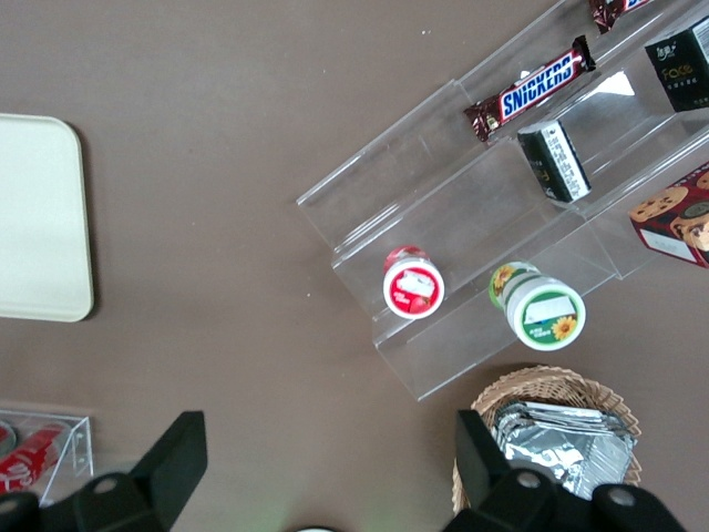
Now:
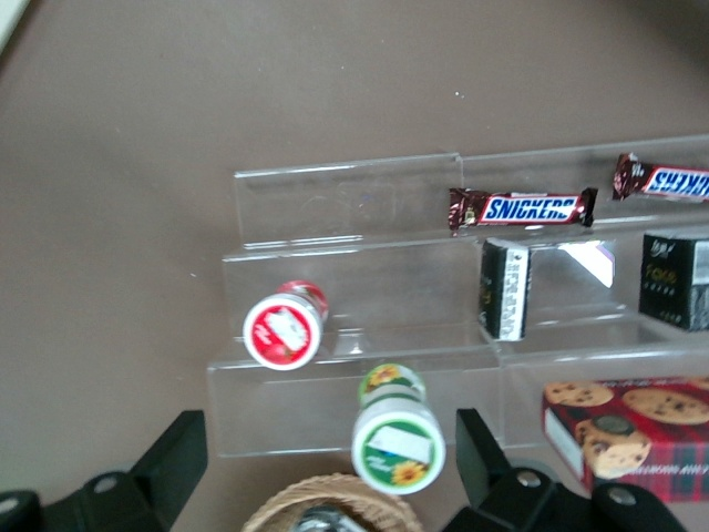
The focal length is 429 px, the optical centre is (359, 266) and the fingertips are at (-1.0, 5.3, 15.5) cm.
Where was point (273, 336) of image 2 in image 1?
[409, 295]
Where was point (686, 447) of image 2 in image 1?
out of view
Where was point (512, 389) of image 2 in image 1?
[604, 232]
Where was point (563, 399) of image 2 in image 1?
[649, 214]
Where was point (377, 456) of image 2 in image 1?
[535, 327]
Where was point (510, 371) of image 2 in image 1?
[594, 220]
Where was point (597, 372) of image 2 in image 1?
[667, 179]
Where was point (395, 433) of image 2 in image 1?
[539, 305]
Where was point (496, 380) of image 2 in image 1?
[588, 232]
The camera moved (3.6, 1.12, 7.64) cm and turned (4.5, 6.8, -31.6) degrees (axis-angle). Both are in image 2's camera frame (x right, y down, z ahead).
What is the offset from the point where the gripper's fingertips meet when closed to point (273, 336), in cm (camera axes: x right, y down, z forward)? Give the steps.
In image 1: (409, 295)
Lens distortion: small
With the camera's turn undone = (409, 295) rotated by (-4.5, -6.8, 31.6) degrees = (329, 336)
Parallax in x = 329 − 273 = 56 px
Pixels from centre = 329 − 359 = -30 px
Depth = (focal length × move right − pixels from centre × move ahead) ÷ parallax = (429 × 3.6 − (-30) × 7.64) ÷ 56 = (1544.4 − (-229.2)) ÷ 56 = 1773.6 ÷ 56 = 31.7 cm
Right of the camera = (x − centre x) × depth ÷ focal length = (273 − 359) × 31.7 ÷ 429 = -6.4 cm
Down from the camera = (y − centre y) × depth ÷ focal length = (336 − 266) × 31.7 ÷ 429 = 5.2 cm
From the fingertips = (right, down, depth) − fingertips = (-6.4, 5.2, 31.7) − (-1.0, 5.3, 15.5) = (-5.4, -0.1, 16.2) cm
Would the fingertips close on that exact spot? no
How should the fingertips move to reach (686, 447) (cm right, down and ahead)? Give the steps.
In image 1: out of view, so can't triangulate
Estimated depth ≈ 24.7 cm
Right of the camera ≈ 19.1 cm
Down from the camera ≈ 10.6 cm
From the fingertips = (right, down, depth) − fingertips = (19.1, 10.6, 24.7) − (-1.0, 5.3, 15.5) = (20.1, 5.3, 9.2) cm
Would the fingertips close on that exact spot? no
